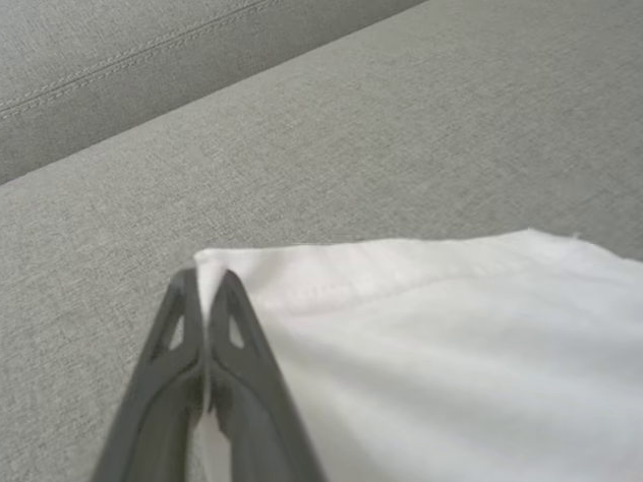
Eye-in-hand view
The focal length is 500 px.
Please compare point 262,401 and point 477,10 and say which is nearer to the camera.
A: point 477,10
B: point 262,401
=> B
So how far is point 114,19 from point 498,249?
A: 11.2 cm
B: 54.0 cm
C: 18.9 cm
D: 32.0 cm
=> D
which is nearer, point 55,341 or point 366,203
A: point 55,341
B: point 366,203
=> A
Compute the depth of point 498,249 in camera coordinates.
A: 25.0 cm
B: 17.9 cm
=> B
